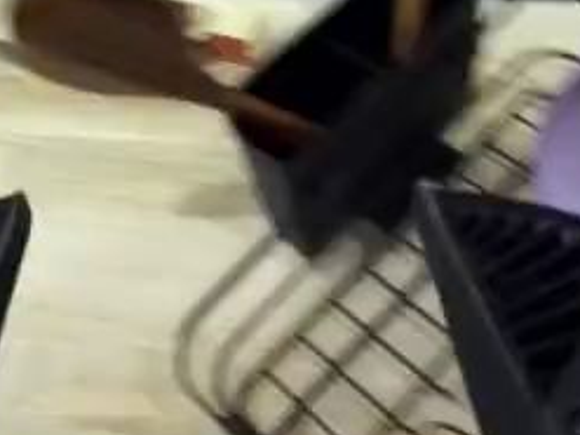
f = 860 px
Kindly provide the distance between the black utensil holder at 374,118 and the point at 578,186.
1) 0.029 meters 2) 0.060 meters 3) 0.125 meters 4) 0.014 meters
3
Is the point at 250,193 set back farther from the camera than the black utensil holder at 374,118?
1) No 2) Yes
2
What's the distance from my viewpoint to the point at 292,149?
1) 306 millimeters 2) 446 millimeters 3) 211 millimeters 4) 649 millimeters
2
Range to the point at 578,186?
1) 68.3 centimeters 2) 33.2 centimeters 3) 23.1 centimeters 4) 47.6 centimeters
4
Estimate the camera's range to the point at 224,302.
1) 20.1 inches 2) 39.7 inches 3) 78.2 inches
1
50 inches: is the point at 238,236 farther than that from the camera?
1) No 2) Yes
1
